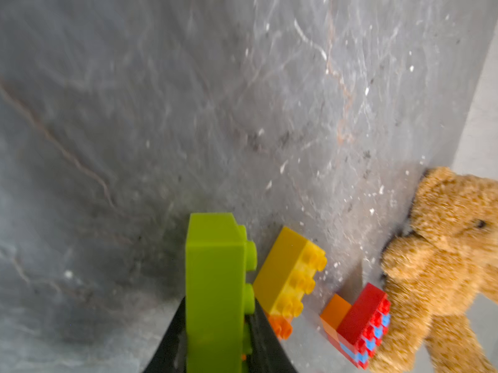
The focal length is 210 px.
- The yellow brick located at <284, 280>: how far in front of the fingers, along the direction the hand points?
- Around 1.0 inches to go.
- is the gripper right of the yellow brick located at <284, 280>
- no
